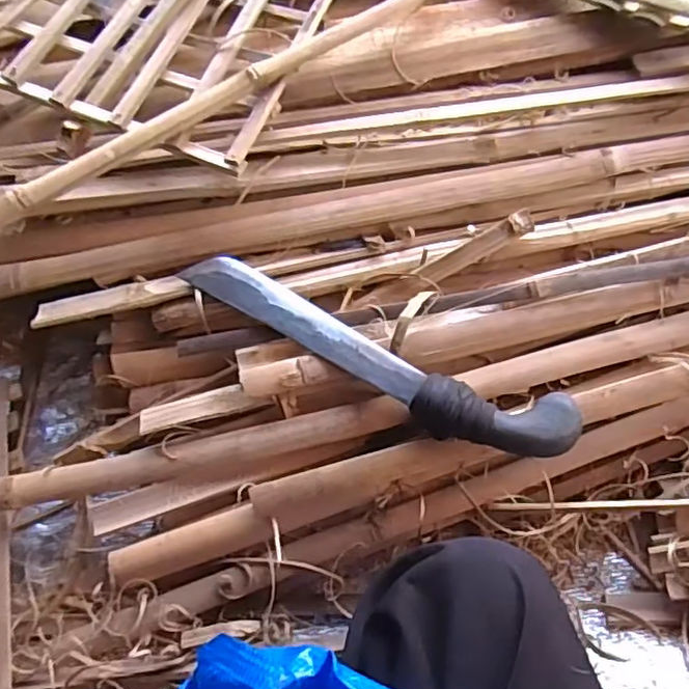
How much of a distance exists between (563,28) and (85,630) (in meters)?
0.74

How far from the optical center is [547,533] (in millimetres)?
543

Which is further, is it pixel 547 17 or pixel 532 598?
pixel 547 17

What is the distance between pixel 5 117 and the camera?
2.204 ft

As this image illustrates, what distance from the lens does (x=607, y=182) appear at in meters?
0.58

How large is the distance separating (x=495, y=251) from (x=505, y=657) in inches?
13.89

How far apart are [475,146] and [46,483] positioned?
524 millimetres

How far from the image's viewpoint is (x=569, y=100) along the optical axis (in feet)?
2.05

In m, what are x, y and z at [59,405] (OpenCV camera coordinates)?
(-0.313, 0.068, 0.693)

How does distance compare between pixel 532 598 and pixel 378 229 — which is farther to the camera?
pixel 378 229

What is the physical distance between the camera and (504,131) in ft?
2.02

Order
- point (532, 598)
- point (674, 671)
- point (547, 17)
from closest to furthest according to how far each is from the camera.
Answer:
point (532, 598)
point (674, 671)
point (547, 17)

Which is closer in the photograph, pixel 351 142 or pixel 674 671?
pixel 674 671

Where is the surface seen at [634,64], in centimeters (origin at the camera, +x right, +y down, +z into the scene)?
(29.5, -28.3, 60.9)

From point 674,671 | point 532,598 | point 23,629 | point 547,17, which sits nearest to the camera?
point 532,598

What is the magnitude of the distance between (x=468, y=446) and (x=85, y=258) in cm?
42.1

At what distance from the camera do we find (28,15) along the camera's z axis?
70.5cm

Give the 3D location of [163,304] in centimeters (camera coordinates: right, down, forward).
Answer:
(-17.4, -3.8, 60.5)

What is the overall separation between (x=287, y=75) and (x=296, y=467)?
1.282ft

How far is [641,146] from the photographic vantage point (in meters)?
0.58

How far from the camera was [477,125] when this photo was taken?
0.62 m

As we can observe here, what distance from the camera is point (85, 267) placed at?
2.079ft

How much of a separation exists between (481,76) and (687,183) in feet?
0.76
